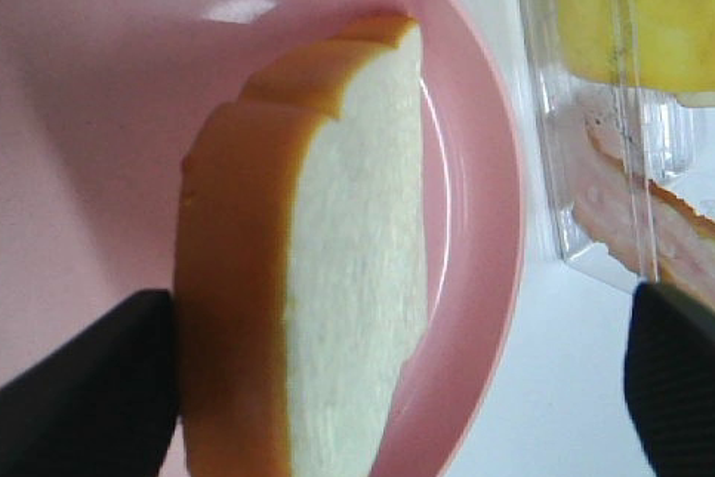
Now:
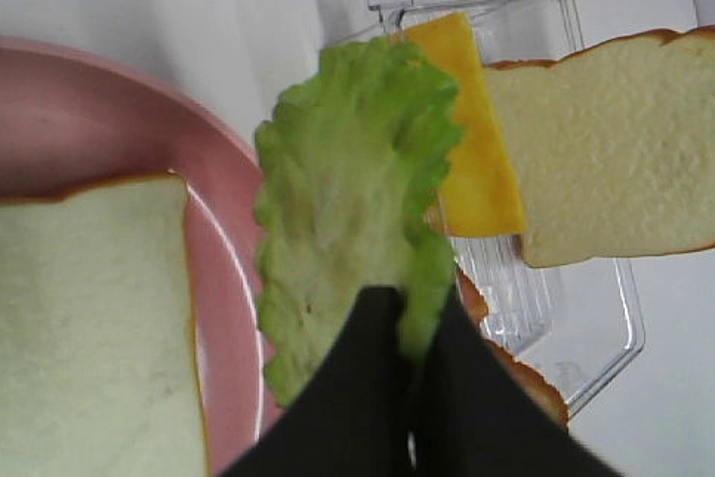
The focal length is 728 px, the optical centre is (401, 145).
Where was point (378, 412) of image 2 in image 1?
on the gripper
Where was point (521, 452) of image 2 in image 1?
on the gripper
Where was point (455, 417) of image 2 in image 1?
on the gripper
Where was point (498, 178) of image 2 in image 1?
[712, 32]
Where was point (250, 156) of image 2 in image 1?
[459, 4]
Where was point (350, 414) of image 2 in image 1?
on the gripper
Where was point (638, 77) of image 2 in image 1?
out of view
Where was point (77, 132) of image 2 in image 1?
out of view
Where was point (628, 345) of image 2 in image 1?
out of view
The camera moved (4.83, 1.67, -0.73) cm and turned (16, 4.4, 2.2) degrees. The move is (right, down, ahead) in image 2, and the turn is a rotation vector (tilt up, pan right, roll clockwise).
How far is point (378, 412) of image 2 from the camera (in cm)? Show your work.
In image 1: it moves with the camera, so can't triangulate
Depth ≈ 8.0 cm
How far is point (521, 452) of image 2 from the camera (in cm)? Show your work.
In image 1: it moves with the camera, so can't triangulate
Depth ≈ 7.2 cm
